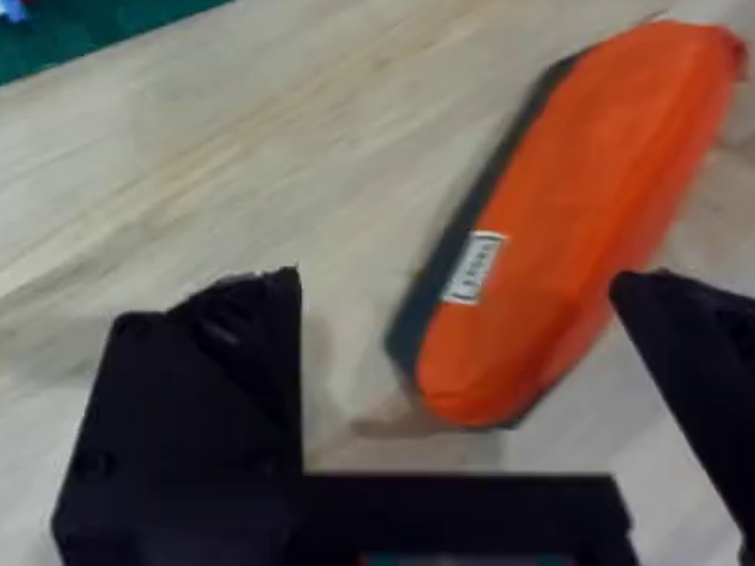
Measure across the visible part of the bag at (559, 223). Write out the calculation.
Physical size ~ 22.8 cm
Endpoints: (436, 414), (689, 22)
Apparent size = sqrt((689 - 436)**2 + (414 - 22)**2) = 467 px
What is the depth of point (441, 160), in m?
0.369
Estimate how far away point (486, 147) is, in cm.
37.5
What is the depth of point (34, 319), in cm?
31.5
